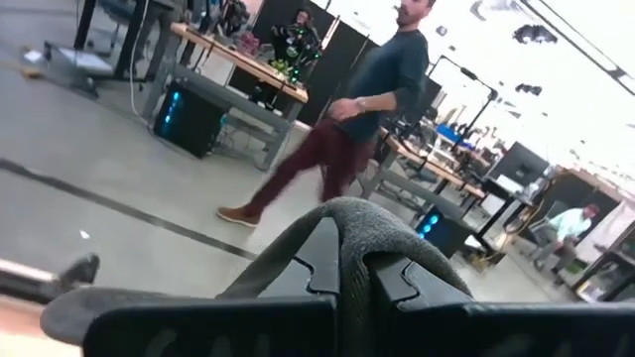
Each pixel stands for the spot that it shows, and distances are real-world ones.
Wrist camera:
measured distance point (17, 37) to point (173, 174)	1.9 m.
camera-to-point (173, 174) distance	2.3 m.
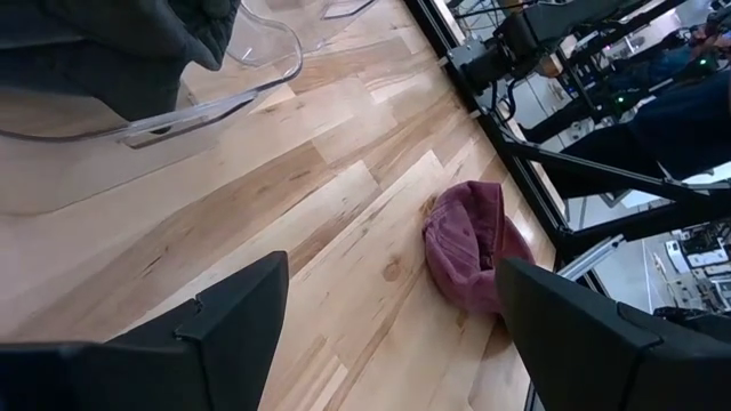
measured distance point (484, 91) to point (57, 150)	0.6 m.
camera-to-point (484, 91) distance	0.7 m.
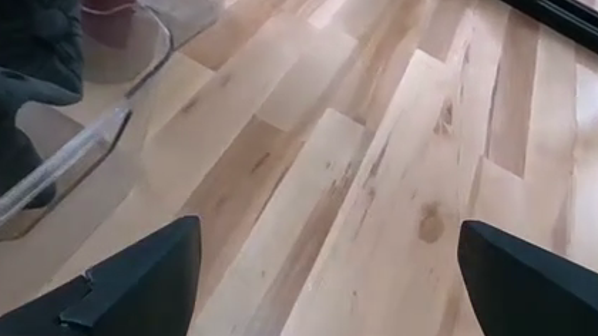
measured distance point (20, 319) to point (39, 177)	0.1 m.
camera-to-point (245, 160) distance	0.3 m.
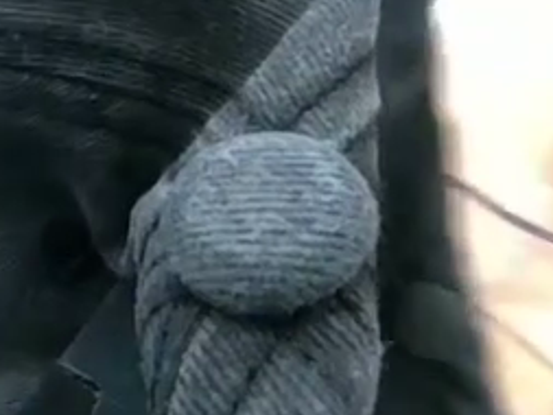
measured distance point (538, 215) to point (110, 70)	0.2 m.
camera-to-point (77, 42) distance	0.1 m.
